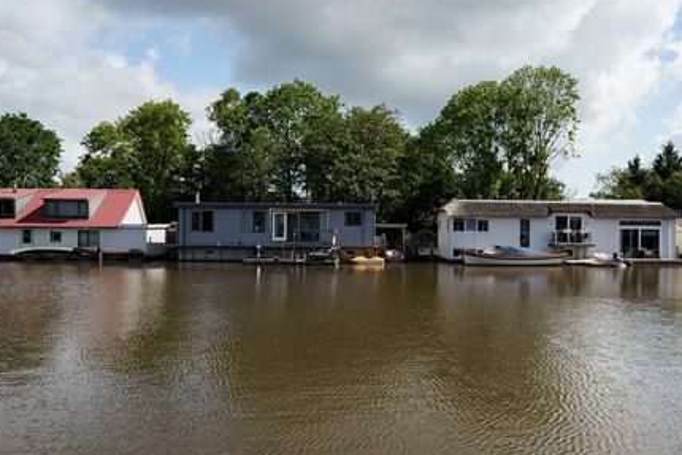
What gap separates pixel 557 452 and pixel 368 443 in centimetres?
215

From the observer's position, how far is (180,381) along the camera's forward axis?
9.70 m

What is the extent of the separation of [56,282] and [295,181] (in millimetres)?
27254

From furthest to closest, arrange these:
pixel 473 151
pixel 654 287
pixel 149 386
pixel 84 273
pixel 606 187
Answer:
pixel 606 187 → pixel 473 151 → pixel 84 273 → pixel 654 287 → pixel 149 386

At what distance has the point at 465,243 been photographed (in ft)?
129

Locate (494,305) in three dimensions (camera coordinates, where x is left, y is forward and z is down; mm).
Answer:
(-4944, 18363, 2501)

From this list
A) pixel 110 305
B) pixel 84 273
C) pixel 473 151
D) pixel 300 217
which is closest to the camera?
pixel 110 305

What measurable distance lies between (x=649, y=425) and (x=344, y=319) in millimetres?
9465

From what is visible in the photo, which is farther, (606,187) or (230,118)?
(606,187)

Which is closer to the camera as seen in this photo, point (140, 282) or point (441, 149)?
point (140, 282)

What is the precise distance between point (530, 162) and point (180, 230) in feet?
90.7

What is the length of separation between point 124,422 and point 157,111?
2117 inches

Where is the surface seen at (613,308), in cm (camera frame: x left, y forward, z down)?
(-851, 1736, 253)

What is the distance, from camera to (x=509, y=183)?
1932 inches

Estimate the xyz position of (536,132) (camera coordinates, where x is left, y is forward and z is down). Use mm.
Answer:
(-16095, 46463, -7823)

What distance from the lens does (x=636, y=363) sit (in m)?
10.2

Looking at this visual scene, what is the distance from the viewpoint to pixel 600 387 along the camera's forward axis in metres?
8.72

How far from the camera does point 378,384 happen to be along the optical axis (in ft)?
30.3

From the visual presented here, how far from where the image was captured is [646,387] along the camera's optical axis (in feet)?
28.5

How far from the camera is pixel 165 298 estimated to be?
20.3 metres

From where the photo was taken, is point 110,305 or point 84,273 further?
point 84,273

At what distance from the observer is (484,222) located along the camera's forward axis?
1551 inches

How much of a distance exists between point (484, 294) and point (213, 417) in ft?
50.6
